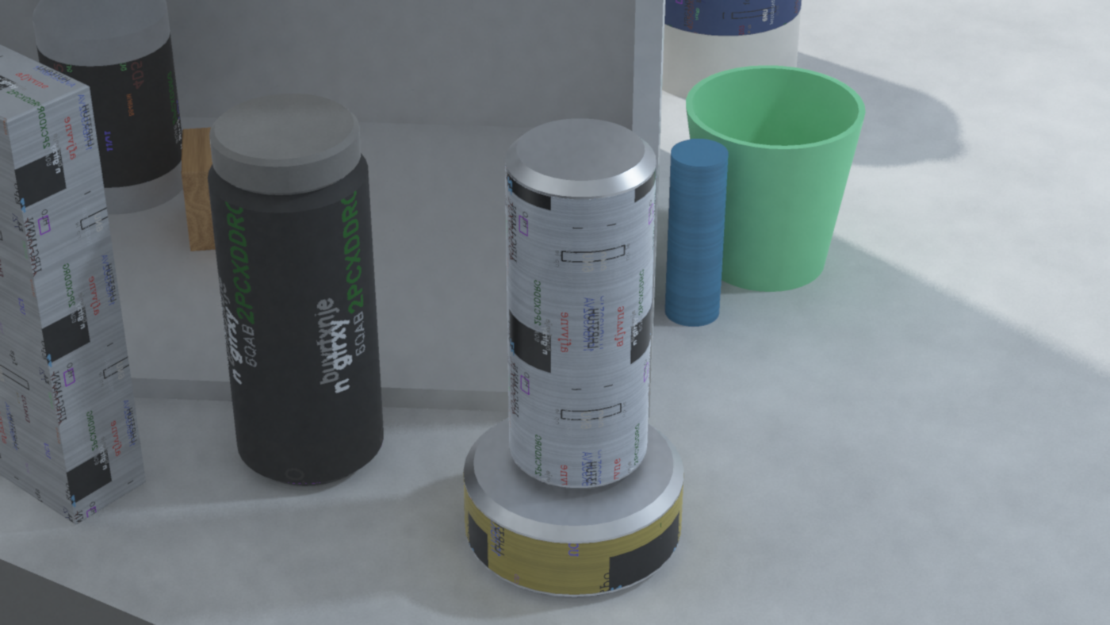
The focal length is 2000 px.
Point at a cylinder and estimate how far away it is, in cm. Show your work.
Position in the image: (695, 231)
Edge pixels: (692, 326), (699, 139)
Apparent span = √((699 − 692)² + (326 − 139)²) = 187 px
Real span ≈ 8.7 cm
Distance from the camera = focal length × real span / apparent span = 2000 × 8.7 / 187 = 93.0 cm
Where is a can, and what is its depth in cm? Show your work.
Position in the image: (579, 300)
Edge pixels: (580, 118), (580, 488)
Apparent span = 488 − 118 = 370 px
Real span ≈ 13.9 cm
Distance from the camera = focal length × real span / apparent span = 2000 × 13.9 / 370 = 75.1 cm
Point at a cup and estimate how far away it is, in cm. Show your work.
Position in the image: (778, 181)
Edge pixels: (728, 282), (786, 66)
Apparent span = √((786 − 728)² + (282 − 66)²) = 224 px
Real span ≈ 10.6 cm
Distance from the camera = focal length × real span / apparent span = 2000 × 10.6 / 224 = 94.6 cm
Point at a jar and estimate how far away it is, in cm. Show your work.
Position in the image: (297, 286)
Edge pixels: (283, 93), (306, 485)
Apparent span = √((306 − 283)² + (485 − 93)²) = 393 px
Real span ≈ 15.8 cm
Distance from the camera = focal length × real span / apparent span = 2000 × 15.8 / 393 = 80.4 cm
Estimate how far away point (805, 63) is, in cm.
112.9
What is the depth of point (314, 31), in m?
1.021
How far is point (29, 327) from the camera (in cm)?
74.3
